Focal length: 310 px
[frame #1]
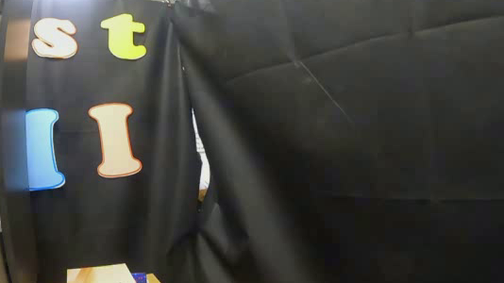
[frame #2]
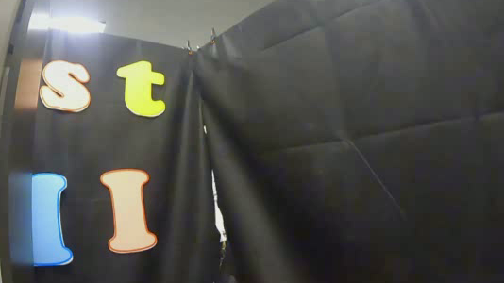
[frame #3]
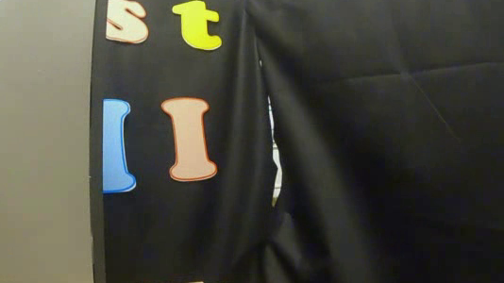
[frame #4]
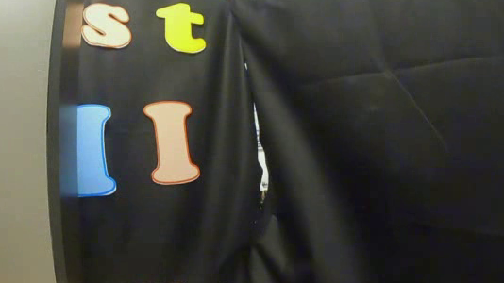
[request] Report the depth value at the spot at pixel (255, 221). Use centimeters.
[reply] 112.9
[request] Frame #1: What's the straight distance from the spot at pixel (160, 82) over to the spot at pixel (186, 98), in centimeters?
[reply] 14.1
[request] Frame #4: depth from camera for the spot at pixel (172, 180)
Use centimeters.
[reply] 97.0
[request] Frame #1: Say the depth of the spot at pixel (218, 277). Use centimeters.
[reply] 101.4
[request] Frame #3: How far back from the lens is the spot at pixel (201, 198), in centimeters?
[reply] 100.1
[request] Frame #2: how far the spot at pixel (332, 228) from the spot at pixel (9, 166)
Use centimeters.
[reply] 72.0
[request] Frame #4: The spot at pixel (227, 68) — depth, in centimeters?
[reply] 120.0
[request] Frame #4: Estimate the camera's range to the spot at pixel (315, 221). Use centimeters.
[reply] 87.2
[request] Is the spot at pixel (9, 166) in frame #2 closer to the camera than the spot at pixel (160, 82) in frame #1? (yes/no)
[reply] Yes.
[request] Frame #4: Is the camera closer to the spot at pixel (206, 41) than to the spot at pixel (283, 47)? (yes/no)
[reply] No.
